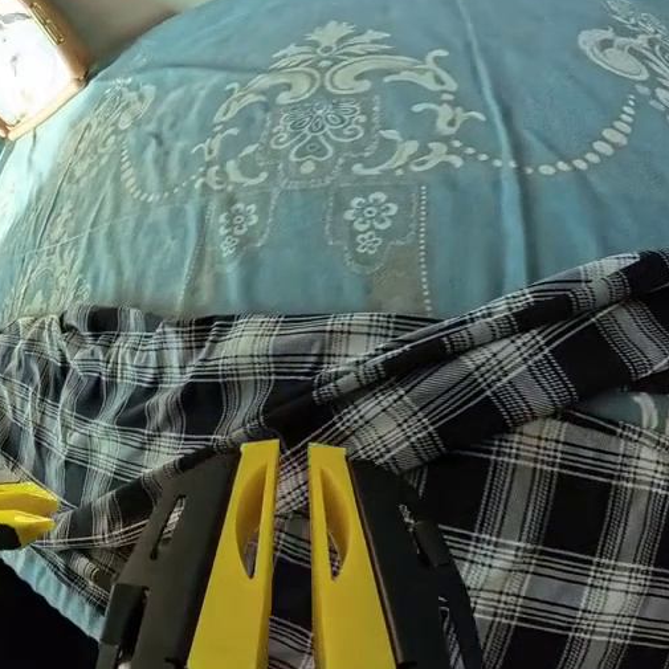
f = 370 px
camera to the surface at x=375, y=448 distance pls
No need to be exact. 8 inches.
camera to the surface at x=73, y=196 distance pls
No need to be exact. 19 inches.
camera to the surface at x=233, y=372 distance pls
No need to be exact. 10 inches.
camera to the surface at x=268, y=317 distance pls
No need to be exact. 10 inches.
